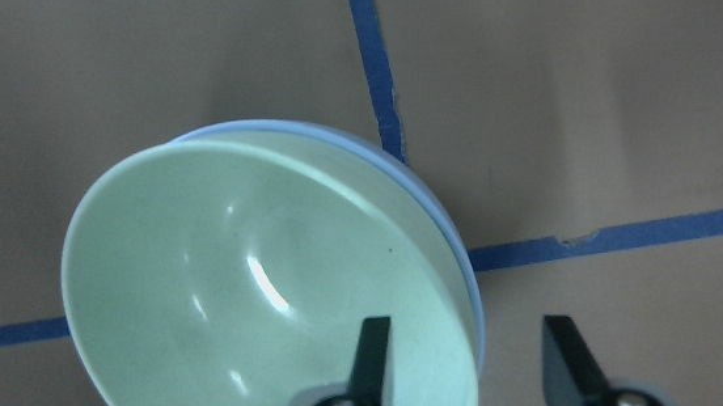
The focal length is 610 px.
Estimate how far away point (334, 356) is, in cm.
24.0
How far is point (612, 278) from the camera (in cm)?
23.6
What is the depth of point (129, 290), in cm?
21.3
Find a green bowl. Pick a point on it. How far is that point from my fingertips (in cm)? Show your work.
Where the fingertips would meet: at (466, 352), depth ≈ 16.0 cm
Green bowl: at (231, 257), depth ≈ 23.7 cm
Forward = object depth - fingertip depth = 23.7 - 16.0 = 7.7 cm
Right of the fingertips ≈ -8.6 cm
Down from the fingertips ≈ -1.0 cm
Distance = √(forward² + right² + down²) = √(7.7² + (-8.6)² + (-1.0)²) = 11.6 cm
